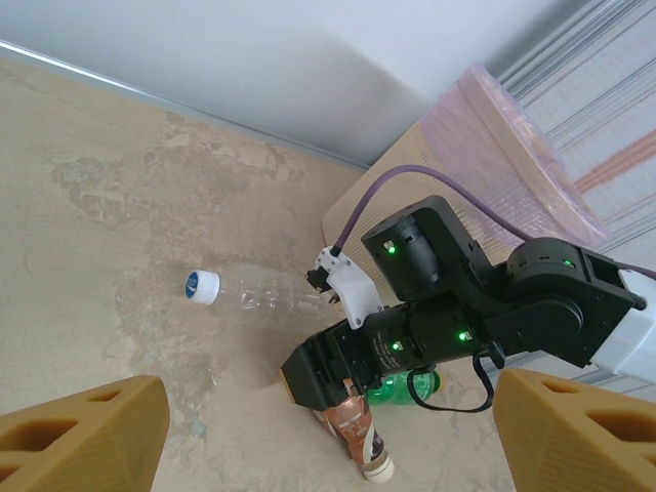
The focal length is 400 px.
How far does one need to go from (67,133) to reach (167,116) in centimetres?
14.4

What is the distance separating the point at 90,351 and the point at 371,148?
0.766 meters

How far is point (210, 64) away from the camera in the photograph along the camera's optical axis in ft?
2.013

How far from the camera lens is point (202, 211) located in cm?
47.7

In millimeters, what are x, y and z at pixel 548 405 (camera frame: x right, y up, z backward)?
(41, -29, -71)

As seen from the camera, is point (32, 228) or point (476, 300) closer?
point (476, 300)

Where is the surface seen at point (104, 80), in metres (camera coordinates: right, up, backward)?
(-0.269, 0.200, -0.485)

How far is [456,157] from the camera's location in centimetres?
43.7

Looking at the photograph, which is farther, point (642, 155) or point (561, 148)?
point (561, 148)

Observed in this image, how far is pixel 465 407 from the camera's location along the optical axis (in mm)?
636

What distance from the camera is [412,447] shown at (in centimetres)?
50.2

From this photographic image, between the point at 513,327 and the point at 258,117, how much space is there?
2.014 ft

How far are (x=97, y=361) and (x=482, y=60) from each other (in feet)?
2.805

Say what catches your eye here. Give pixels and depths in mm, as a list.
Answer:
- bin (492, 144): 409 mm
- blue cap (203, 287): 366 mm
- white cap (379, 469): 407 mm

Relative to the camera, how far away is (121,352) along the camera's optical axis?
1.077 ft

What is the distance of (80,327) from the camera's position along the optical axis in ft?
1.041

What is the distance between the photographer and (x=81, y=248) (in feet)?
1.158

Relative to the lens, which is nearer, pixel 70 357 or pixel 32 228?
pixel 70 357
